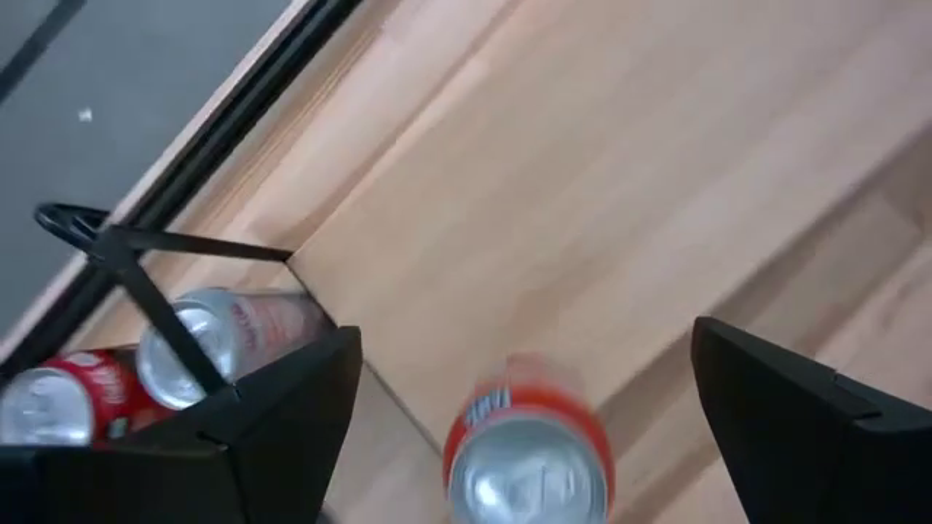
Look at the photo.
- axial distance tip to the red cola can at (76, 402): 10 centimetres
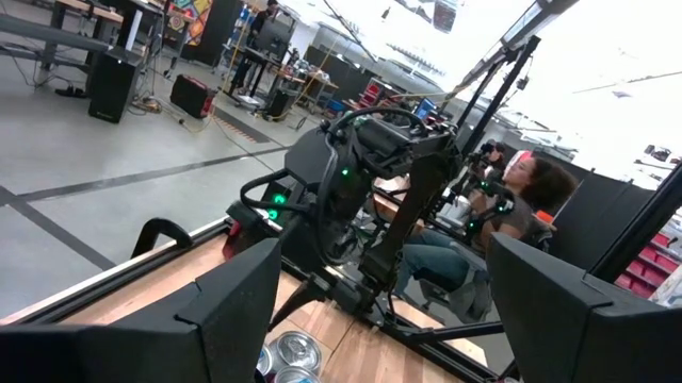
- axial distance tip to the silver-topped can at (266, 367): 15 centimetres
